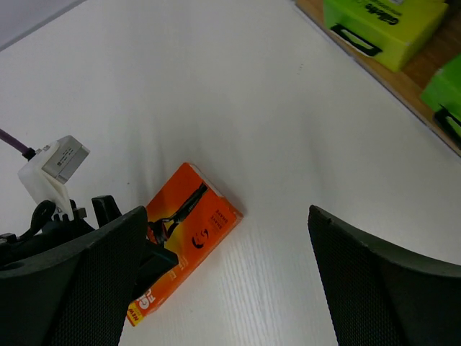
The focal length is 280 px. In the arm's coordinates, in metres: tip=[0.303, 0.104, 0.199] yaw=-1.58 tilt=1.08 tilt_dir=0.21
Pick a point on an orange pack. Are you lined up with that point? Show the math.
Orange pack: at (190, 227)
Spot straight below the gripper: (288, 218)
Error right in the image ≈ -0.114 m
Error up in the image ≈ -0.010 m
Image right, in the arm's axes = (cos(yaw), sin(yaw)) = (cos(-1.58), sin(-1.58)) = (-0.009, -1.000)
Image up, in the arm's axes = (-sin(yaw), cos(yaw)) = (1.000, -0.009)
Move = error right × image right + error up × image up = -0.114 × (-0.009, -1.000) + (-0.010) × (1.000, -0.009) = (-0.009, 0.114) m
New position = tip + move = (0.303, 0.104) + (-0.009, 0.114) = (0.294, 0.218) m
Length of the move = √((-0.009)² + 0.114²) = 0.114 m
Lined up (within 0.02 m)? 0.114 ≥ 0.02, so no
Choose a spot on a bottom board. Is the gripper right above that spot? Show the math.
Bottom board: at (424, 71)
Spot straight below the gripper: (288, 218)
Error right in the image ≈ 0.145 m
Error up in the image ≈ 0.141 m
Image right, in the arm's axes = (cos(yaw), sin(yaw)) = (cos(-1.58), sin(-1.58)) = (-0.009, -1.000)
Image up, in the arm's axes = (-sin(yaw), cos(yaw)) = (1.000, -0.009)
Move = error right × image right + error up × image up = 0.145 × (-0.009, -1.000) + 0.141 × (1.000, -0.009) = (0.140, -0.146) m
New position = tip + move = (0.303, 0.104) + (0.140, -0.146) = (0.443, -0.042) m
Length of the move = √(0.140² + (-0.146)²) = 0.202 m
Lined up (within 0.02 m)? 0.202 ≥ 0.02, so no
